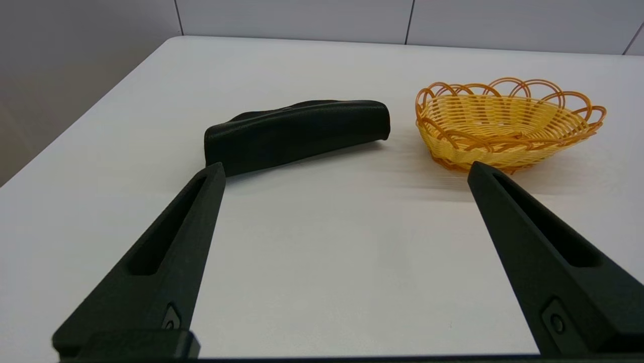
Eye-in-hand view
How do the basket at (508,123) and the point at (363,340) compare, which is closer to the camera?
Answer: the point at (363,340)
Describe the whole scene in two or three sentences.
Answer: A white tabletop holds a long black case-like object and a yellow woven basket with a looped rim. Two dark gripper fingers reach in from the bottom left and bottom right. Grey panels are visible beyond the table.
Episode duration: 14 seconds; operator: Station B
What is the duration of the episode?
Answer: The episode lasts 14 seconds.
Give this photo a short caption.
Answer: Black case and yellow basket on a white table
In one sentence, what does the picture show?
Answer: The picture shows a gripper's two dark fingers in front of a black case-like object and an empty yellow woven basket on a white surface.
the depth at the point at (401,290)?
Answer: 218mm
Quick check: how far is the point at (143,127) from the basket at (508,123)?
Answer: 398mm
